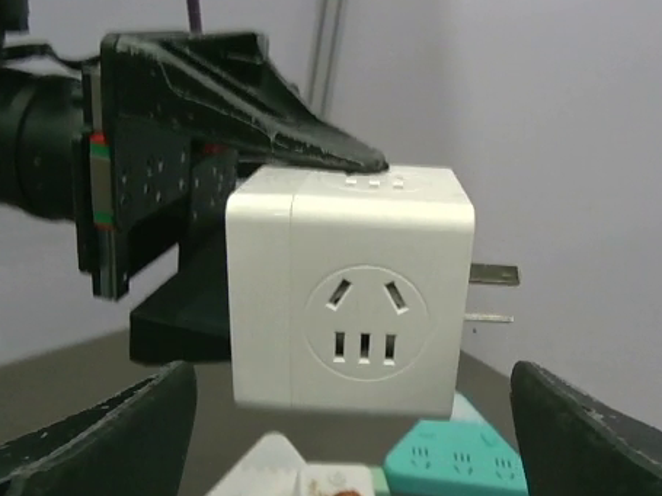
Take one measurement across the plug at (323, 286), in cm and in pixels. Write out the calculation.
Actual size: about 5.8 cm
Edges: (229, 282), (466, 294)
Apparent size = sqrt((466 - 229)^2 + (294 - 282)^2) = 237 px
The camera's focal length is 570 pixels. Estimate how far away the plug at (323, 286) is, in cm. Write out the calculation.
Distance from the camera = focal length * actual size / apparent size = 570 * 5.8 / 237 = 13.9 cm
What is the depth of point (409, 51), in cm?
76.0
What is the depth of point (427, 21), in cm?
73.1
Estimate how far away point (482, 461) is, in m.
0.562
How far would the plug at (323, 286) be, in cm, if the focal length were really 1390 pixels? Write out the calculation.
Distance from the camera = focal length * actual size / apparent size = 1390 * 5.8 / 237 = 34.0 cm
